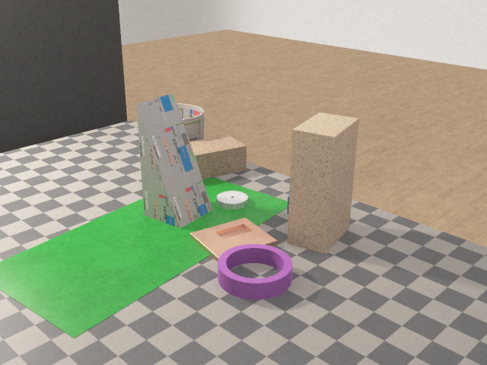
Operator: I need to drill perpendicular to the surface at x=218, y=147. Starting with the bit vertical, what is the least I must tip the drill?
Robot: about 2 degrees
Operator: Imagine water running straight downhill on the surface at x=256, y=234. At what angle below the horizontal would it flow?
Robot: about 0 degrees
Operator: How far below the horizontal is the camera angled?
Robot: about 23 degrees
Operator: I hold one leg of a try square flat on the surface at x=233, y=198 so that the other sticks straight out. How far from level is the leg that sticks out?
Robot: about 90 degrees
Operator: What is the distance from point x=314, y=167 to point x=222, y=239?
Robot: about 173 mm
